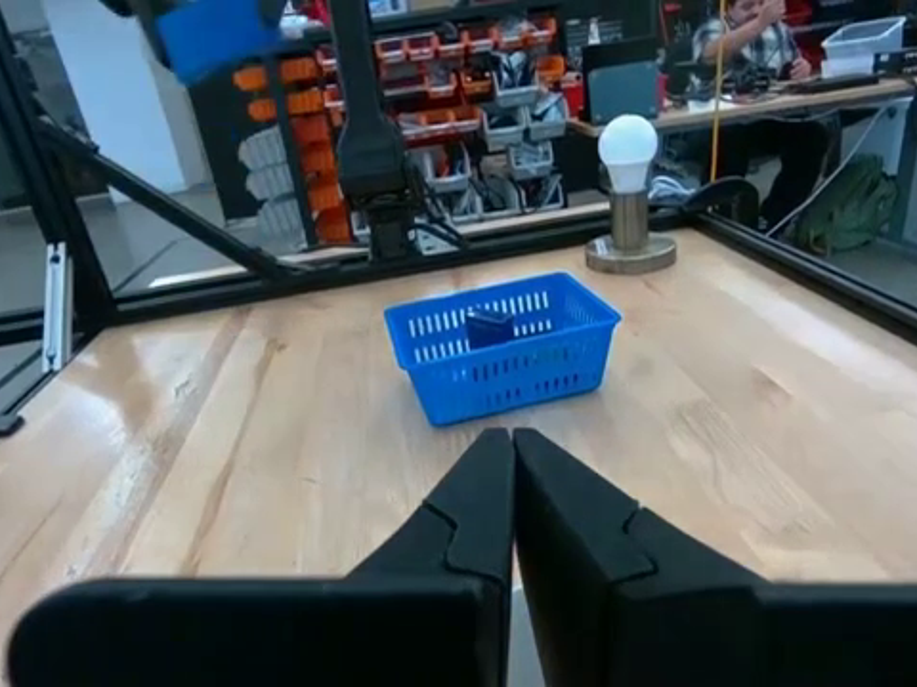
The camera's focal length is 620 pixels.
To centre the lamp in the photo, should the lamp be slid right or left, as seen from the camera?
Left.
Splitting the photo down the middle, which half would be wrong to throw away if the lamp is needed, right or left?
Right.
